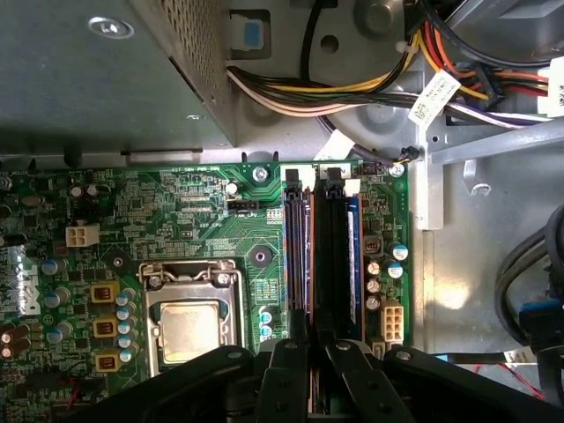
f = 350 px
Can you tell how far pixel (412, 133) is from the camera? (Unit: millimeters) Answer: 194 mm
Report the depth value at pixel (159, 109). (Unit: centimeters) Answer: 10.3 cm
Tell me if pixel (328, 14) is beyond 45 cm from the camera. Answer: nope
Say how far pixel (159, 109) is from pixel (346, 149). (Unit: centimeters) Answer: 10.8 cm
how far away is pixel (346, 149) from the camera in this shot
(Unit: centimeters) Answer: 18.5 cm
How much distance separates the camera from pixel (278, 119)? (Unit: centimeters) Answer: 19.1 cm
